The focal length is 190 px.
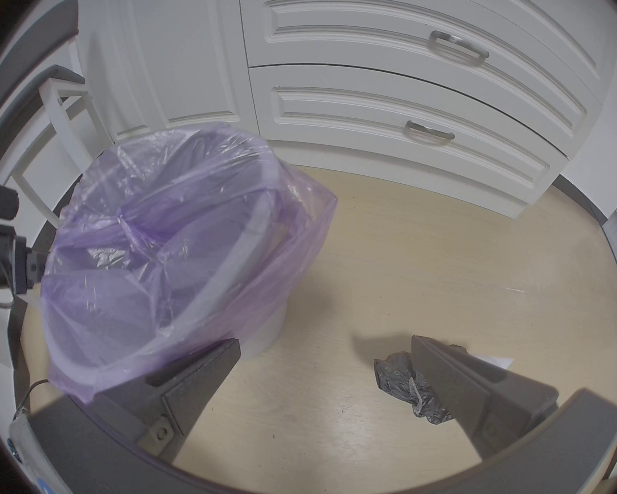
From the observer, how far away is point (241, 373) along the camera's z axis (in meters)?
0.243

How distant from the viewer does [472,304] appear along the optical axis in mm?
272

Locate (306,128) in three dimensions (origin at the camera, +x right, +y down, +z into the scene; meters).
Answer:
(-0.007, -0.279, 0.397)

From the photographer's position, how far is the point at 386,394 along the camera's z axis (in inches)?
8.39

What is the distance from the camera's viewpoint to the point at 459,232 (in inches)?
14.39

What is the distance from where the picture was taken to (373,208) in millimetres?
409

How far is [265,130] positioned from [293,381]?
1.743 ft

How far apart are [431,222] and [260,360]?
44.7 cm

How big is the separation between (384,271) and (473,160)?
0.347 metres

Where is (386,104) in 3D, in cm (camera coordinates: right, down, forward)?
(15.2, -28.7, 30.0)

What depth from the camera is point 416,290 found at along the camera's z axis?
299mm

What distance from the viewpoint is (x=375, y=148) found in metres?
0.390

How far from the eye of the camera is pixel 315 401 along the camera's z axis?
0.217 m

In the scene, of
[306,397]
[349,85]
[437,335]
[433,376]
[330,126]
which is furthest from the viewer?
[330,126]

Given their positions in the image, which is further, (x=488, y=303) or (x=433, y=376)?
(x=488, y=303)

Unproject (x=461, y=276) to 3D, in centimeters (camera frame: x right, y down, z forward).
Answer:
(30.9, 6.0, 30.6)

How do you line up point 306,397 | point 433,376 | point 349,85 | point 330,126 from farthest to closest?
point 330,126 → point 349,85 → point 306,397 → point 433,376

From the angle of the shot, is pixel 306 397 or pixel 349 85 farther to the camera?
pixel 349 85

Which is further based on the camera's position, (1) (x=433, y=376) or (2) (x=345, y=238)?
(2) (x=345, y=238)

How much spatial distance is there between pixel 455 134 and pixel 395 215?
0.749 feet

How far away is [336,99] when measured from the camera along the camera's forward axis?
1.059ft

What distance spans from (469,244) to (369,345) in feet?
1.108

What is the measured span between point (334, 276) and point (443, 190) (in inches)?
15.46
